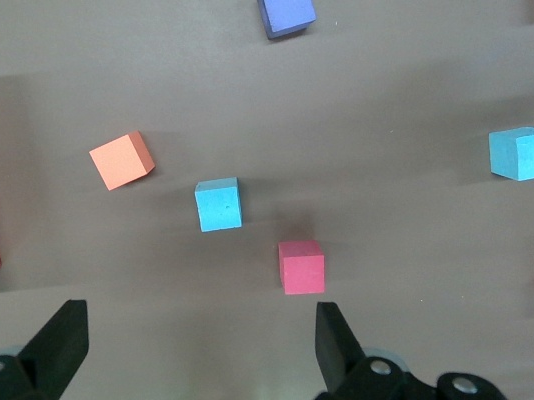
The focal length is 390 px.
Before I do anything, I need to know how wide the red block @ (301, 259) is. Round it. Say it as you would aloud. six centimetres
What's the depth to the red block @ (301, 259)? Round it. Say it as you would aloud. fifty-five centimetres
